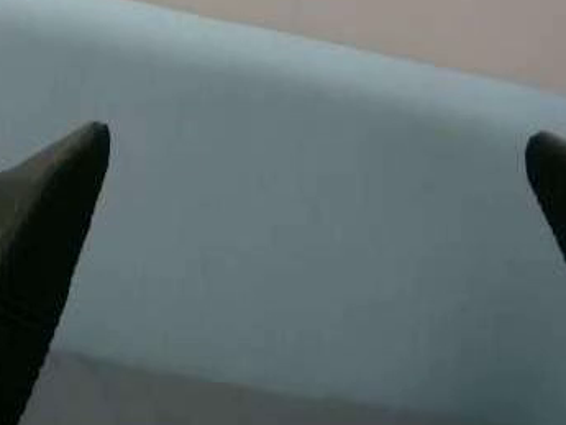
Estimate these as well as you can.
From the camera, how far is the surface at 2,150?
About 34.0 cm.
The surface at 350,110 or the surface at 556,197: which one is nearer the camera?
The surface at 556,197 is closer to the camera.
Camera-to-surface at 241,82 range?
Estimated at 33.6 cm.
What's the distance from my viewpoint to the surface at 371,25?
The depth is 43.9 cm.
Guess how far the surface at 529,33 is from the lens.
Depth: 44.5 cm.
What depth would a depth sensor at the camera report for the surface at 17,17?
It's 32.0 cm away.
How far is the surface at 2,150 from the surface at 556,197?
Roughly 33.1 cm.
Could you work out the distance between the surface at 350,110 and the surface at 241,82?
They're about 7.1 cm apart.
